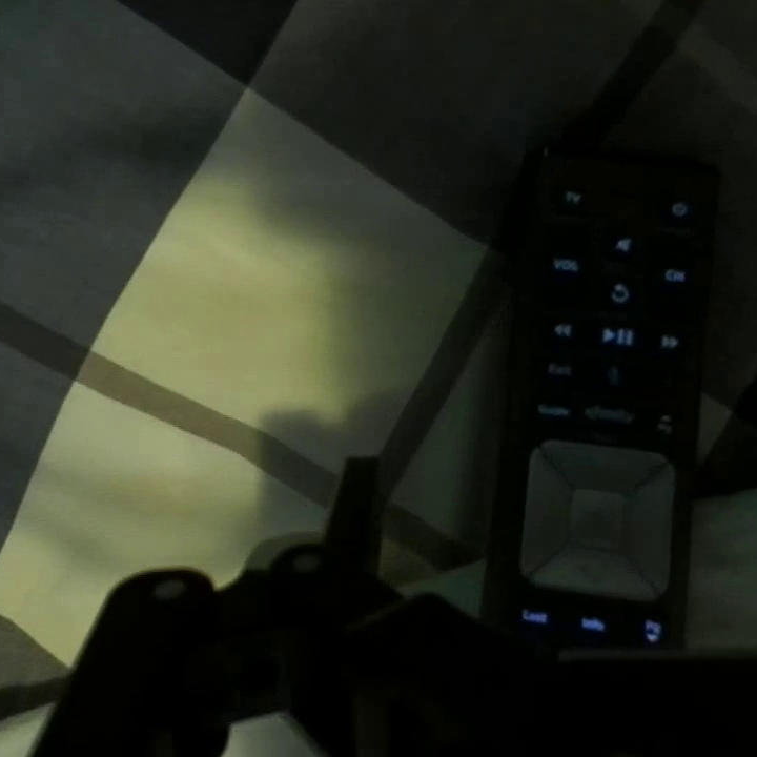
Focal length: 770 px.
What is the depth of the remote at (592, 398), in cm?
17.2
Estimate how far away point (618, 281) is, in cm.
17.5
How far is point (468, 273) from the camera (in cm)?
19.8
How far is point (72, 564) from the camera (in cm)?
20.4
